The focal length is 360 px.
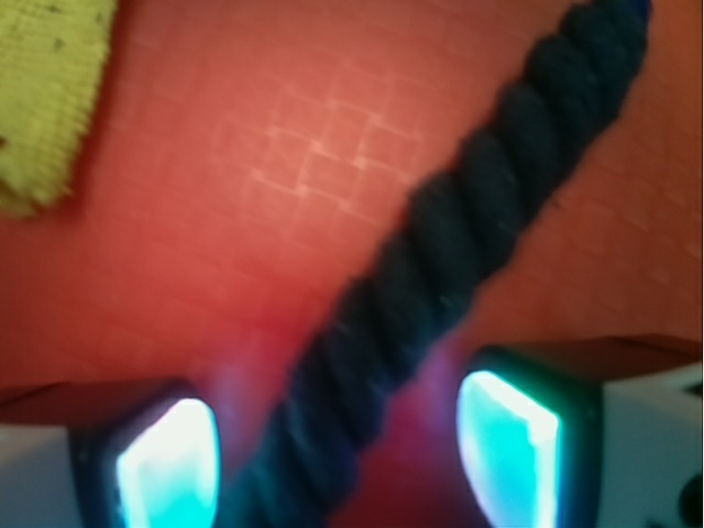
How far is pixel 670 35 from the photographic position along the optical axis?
78 mm

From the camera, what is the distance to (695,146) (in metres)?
0.078

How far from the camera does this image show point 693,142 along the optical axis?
0.078 m
